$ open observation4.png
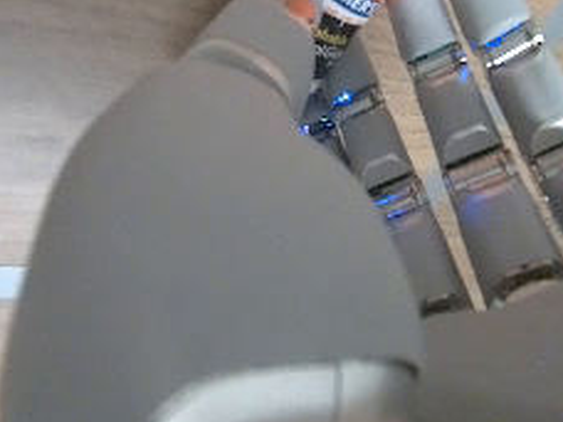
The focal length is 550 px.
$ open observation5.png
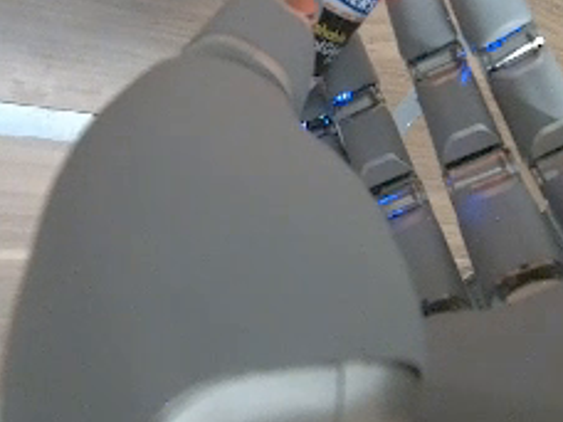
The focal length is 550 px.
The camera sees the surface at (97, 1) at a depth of 20.5 centimeters.
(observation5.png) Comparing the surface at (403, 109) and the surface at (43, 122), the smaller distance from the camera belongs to the surface at (43, 122).
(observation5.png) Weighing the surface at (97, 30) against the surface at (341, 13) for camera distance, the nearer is the surface at (341, 13).
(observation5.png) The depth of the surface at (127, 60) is 23.0 centimeters.
